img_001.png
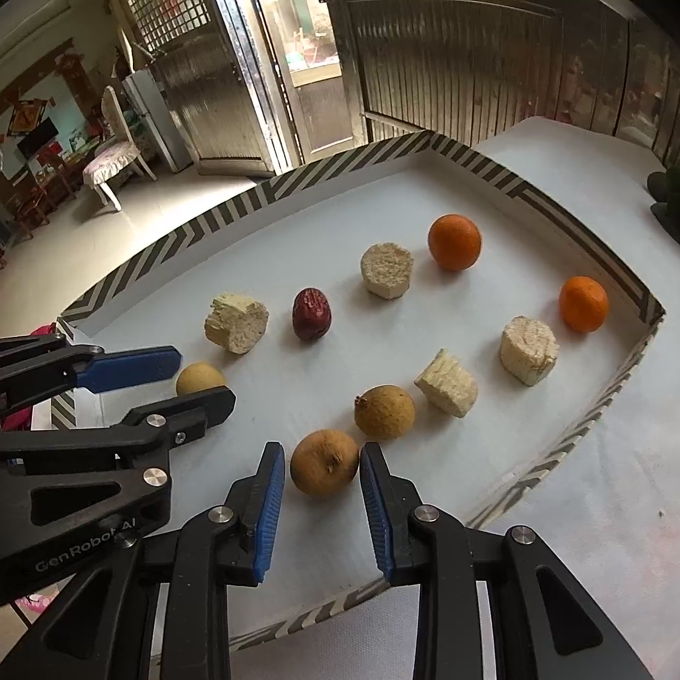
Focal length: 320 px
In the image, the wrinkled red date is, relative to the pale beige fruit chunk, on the left.
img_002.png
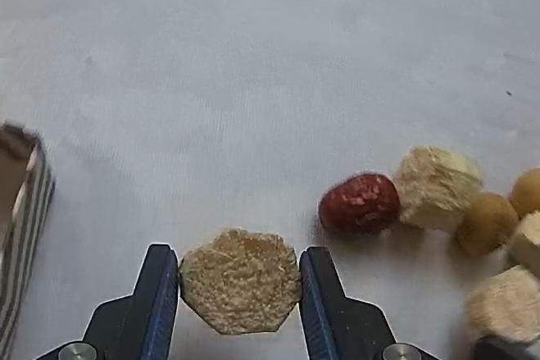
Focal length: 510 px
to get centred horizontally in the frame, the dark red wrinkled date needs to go left.
